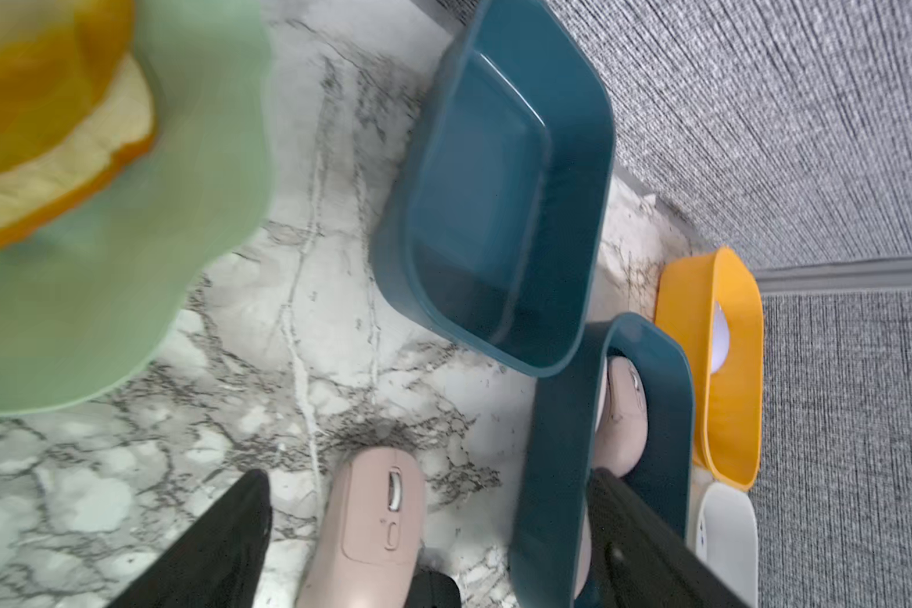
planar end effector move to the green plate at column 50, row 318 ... Left: 13.7 centimeters and up: 0.6 centimeters
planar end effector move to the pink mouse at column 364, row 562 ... Left: 3.0 centimeters and down: 13.9 centimeters
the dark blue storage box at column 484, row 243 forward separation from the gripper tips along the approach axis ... 22.6 centimeters
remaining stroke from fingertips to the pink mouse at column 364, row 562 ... 5.7 centimeters
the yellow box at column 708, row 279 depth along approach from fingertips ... 30.3 centimeters
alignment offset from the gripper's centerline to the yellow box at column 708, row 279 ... Right: 30.8 centimeters and down: 11.2 centimeters
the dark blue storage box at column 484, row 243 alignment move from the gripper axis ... Right: 5.3 centimeters and down: 3.9 centimeters
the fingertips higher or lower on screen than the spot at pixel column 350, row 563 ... Higher
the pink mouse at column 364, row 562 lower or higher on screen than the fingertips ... Lower
